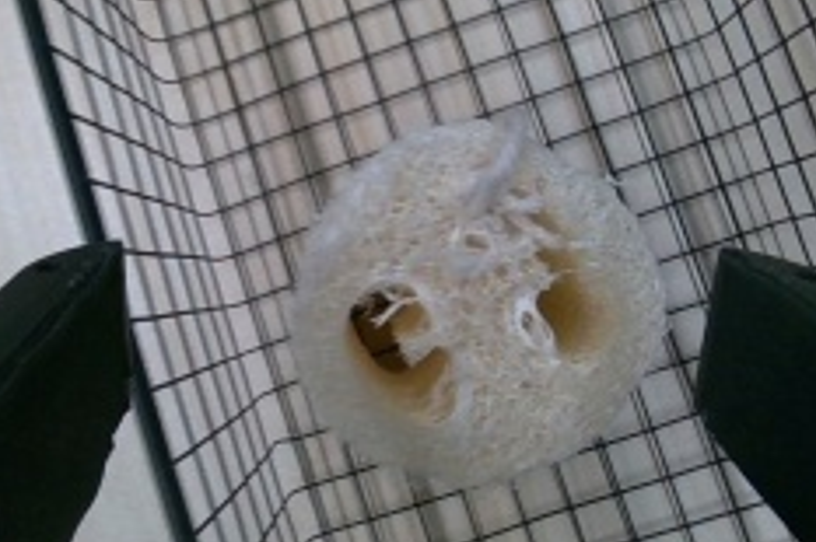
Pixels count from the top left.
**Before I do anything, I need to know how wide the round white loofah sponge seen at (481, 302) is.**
Best guess: 6.1 cm.

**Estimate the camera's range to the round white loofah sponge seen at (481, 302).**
I'd estimate 12.6 cm.

